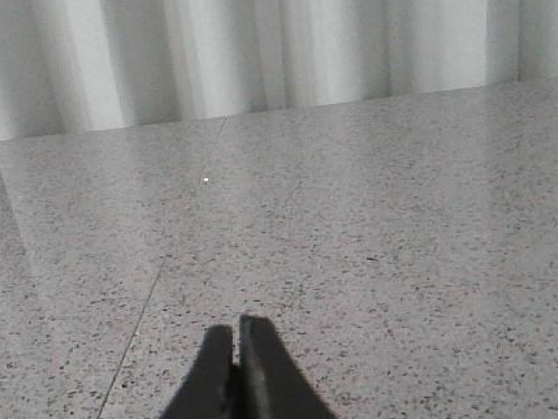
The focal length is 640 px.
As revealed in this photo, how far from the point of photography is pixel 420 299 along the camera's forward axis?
323mm

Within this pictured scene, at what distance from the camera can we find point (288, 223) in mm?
423

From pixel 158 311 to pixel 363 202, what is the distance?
0.560ft

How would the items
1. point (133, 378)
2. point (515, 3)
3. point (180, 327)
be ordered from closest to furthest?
point (133, 378), point (180, 327), point (515, 3)

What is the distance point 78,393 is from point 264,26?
1.581 feet

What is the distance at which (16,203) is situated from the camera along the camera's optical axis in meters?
0.518

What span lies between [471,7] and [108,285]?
1.526 ft

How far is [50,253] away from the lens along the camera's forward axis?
0.420 metres

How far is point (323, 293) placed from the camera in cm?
33.7

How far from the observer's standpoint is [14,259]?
417 millimetres

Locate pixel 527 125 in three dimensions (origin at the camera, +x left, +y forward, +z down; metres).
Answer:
(-0.205, 0.551, -0.070)

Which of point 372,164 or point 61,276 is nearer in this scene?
point 61,276

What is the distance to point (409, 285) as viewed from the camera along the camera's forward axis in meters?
0.336

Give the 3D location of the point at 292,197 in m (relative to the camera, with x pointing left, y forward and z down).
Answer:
(-0.009, 0.466, -0.009)

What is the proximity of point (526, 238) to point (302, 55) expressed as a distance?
1.229ft

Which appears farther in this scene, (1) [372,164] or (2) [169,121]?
(2) [169,121]

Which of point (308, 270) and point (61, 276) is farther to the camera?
point (61, 276)

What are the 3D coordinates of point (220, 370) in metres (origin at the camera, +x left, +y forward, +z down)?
(0.009, 0.094, 0.023)

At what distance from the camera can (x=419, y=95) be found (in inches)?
27.07

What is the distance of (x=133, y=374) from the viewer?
0.289 metres

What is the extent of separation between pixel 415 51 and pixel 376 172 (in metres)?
0.246

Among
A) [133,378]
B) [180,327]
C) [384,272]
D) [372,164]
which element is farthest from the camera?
[372,164]

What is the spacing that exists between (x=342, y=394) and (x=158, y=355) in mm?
90
